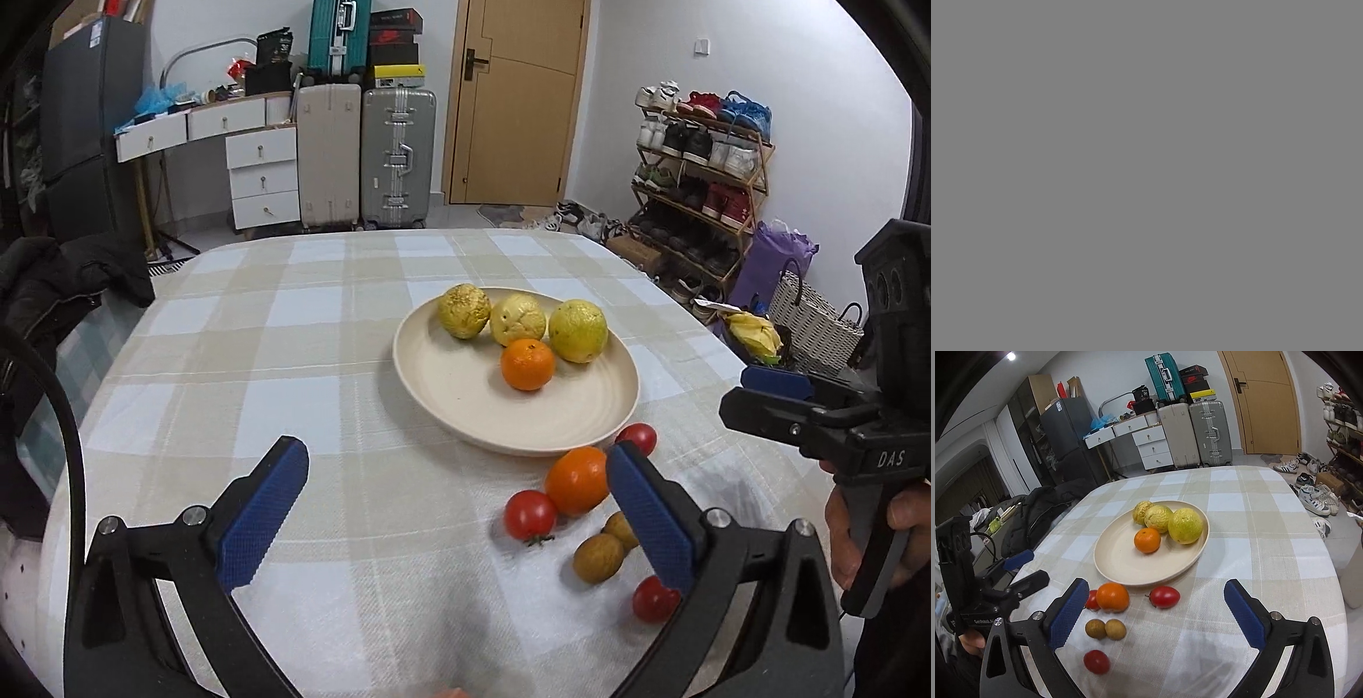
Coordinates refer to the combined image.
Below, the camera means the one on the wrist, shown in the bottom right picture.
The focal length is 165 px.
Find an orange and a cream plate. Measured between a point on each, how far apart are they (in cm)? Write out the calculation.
Orange: pixel (1147, 540), depth ≈ 28.6 cm
Cream plate: pixel (1122, 562), depth ≈ 30.8 cm
Gap across the image ≈ 6.5 cm
Depth gap = 30.8 − 28.6 = 2.2 cm
Straight-line distance = √(gap across the image² + depth gap²) = √(6.5² + 2.2²) = 6.9 cm
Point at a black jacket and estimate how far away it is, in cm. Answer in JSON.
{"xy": [1042, 511], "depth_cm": 79.5}
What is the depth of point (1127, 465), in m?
3.09
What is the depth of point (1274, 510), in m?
0.29
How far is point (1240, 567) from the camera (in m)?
0.23
